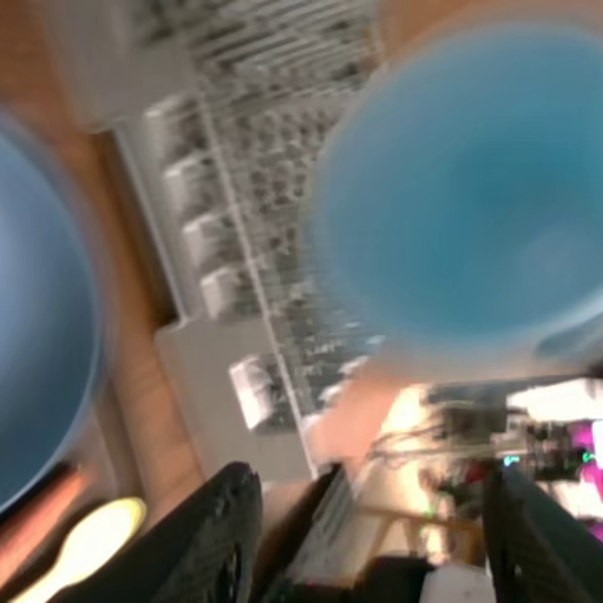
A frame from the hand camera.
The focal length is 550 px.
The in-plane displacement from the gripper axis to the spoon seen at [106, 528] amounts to 0.168m left and 0.209m down.
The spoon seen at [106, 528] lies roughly 0.320m from the fingertips.
